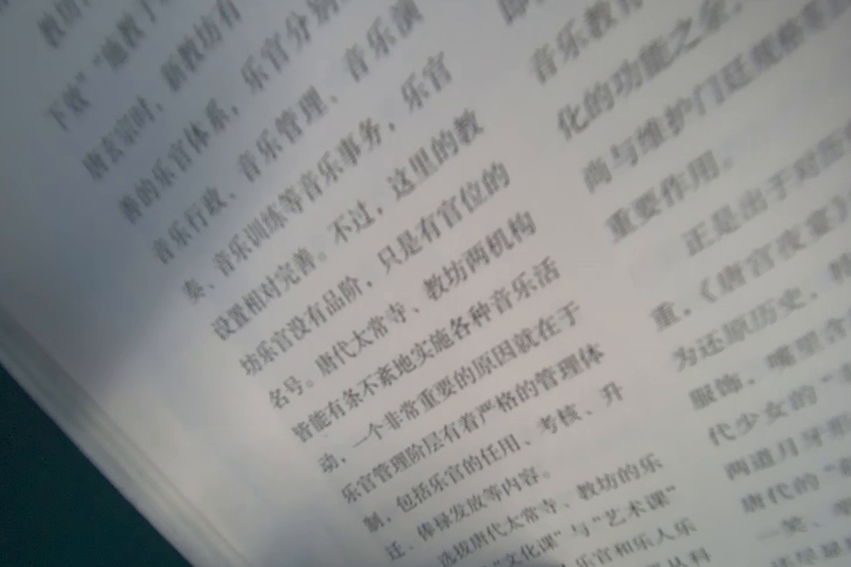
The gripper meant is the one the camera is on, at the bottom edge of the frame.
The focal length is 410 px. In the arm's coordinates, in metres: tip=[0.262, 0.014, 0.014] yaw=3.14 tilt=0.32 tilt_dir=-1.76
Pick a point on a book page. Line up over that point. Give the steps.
Book page: pixel (500, 275)
Spot straight below the gripper: (437, 566)
Offset right in the image ≈ 0.010 m
Offset up in the image ≈ 0.063 m
Image right, in the arm's axes = (cos(yaw), sin(yaw)) = (cos(3.14), sin(3.14)) = (-1.000, 0.002)
Image up, in the arm's axes = (-sin(yaw), cos(yaw)) = (-0.002, -1.000)
Move = offset right × image right + offset up × image up = 0.010 × (-1.000, 0.002) + 0.063 × (-0.002, -1.000) = (-0.010, -0.063) m
New position = tip + move = (0.262, 0.014) + (-0.010, -0.063) = (0.252, -0.049) m
Length of the move = √((-0.010)² + (-0.063)²) = 0.064 m
Lined up before moving (within 0.02 m)? 0.064 ≥ 0.02, so no
